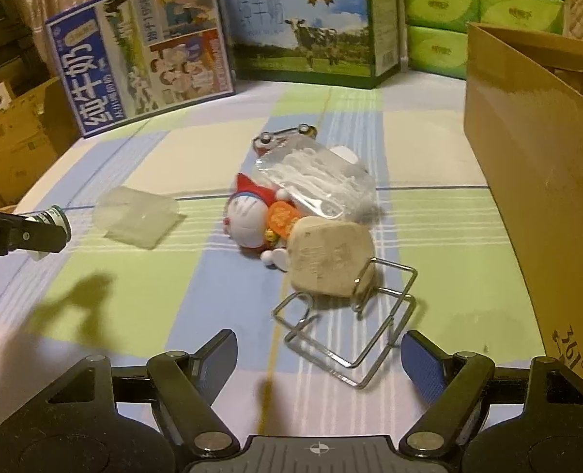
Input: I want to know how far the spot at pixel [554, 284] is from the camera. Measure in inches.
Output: I'd say 6.1 inches.
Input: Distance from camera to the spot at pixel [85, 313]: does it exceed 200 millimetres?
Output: Yep
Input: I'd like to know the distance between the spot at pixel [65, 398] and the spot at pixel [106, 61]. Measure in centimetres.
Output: About 55.8 centimetres.
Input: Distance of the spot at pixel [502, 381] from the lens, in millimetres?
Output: 76 millimetres, roughly.
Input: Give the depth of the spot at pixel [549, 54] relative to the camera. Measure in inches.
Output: Estimated at 10.7 inches.
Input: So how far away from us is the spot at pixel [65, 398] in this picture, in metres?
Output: That's 0.066 metres.
